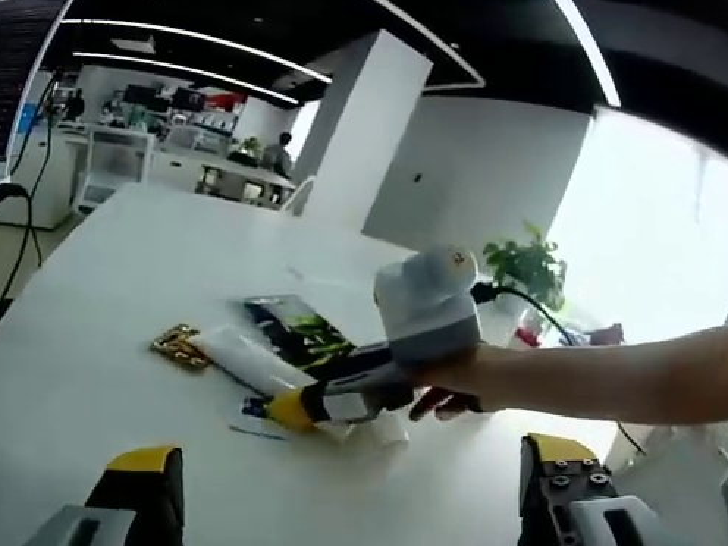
Depth ordering question: the point at (570, 191) in front of the point at (419, 366) relative to the camera?
(A) No
(B) Yes
A
So is the point at (432, 379) further from the camera than 40 centimeters, would you say?
(A) No
(B) Yes
A
How far off is the point at (228, 220) from whoever took this picture?
(A) 27.5 centimeters
(B) 38.7 centimeters
(C) 54.4 centimeters
(D) 76.5 centimeters
D
How far is the point at (168, 350) from where the picture was taken?
(A) 25.6 centimeters
(B) 17.6 centimeters
A
please estimate depth for the point at (116, 140)
(A) 122.8 centimeters
(B) 61.1 centimeters
A
What is the Euclidean distance between the point at (256, 94) and the point at (116, 140)?
(A) 244.3 centimeters
(B) 484.7 centimeters
B
